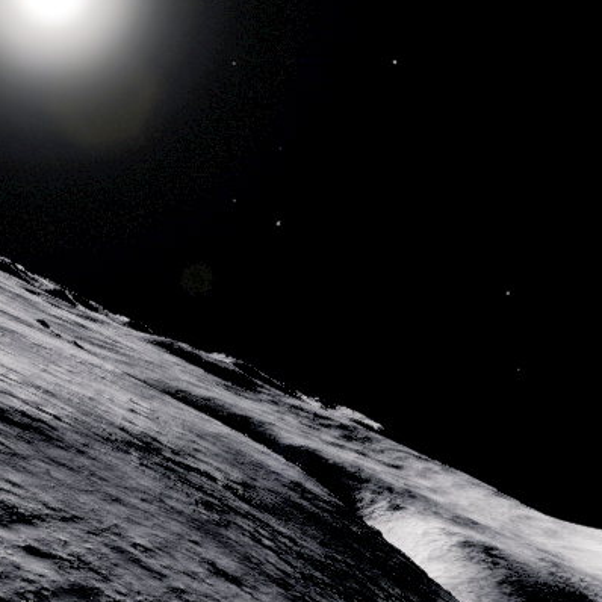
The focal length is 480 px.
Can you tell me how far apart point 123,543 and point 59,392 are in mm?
12503

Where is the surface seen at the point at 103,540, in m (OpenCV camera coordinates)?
(-4.46, 5.44, 9.84)

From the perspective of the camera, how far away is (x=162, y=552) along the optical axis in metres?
11.1

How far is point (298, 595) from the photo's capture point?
14.4 metres

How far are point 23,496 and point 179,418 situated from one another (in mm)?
22105

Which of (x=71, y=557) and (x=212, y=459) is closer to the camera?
(x=71, y=557)

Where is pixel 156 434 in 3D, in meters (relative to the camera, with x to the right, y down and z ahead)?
(-7.33, 6.82, 22.87)

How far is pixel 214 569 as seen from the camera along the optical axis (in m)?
12.1

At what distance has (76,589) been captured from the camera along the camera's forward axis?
753cm

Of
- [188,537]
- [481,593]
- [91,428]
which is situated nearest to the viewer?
[188,537]

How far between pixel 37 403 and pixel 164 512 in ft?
23.5

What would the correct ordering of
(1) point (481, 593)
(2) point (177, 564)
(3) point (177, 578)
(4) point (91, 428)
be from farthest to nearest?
(1) point (481, 593) → (4) point (91, 428) → (2) point (177, 564) → (3) point (177, 578)

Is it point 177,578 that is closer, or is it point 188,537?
point 177,578

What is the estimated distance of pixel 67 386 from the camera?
2275cm

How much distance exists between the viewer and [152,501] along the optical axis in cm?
1406

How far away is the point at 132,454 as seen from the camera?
17.5m

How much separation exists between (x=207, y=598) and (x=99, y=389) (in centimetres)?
1903

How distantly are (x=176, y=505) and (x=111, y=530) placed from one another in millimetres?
4605

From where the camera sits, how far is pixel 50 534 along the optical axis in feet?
28.7

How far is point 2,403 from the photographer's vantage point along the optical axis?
1472 cm

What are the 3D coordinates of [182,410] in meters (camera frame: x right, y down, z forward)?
(-9.41, 8.73, 36.02)

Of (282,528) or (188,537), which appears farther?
(282,528)

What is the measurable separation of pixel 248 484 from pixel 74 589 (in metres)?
17.2
